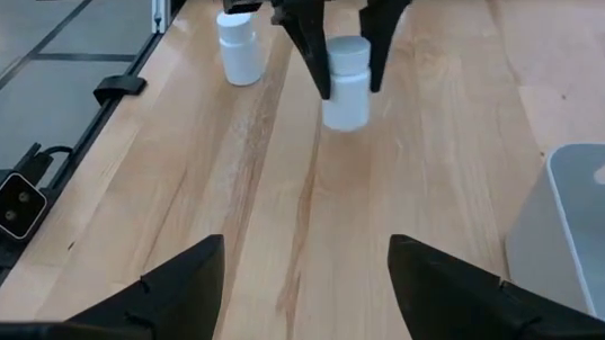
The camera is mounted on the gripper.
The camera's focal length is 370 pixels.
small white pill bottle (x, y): [346, 83]
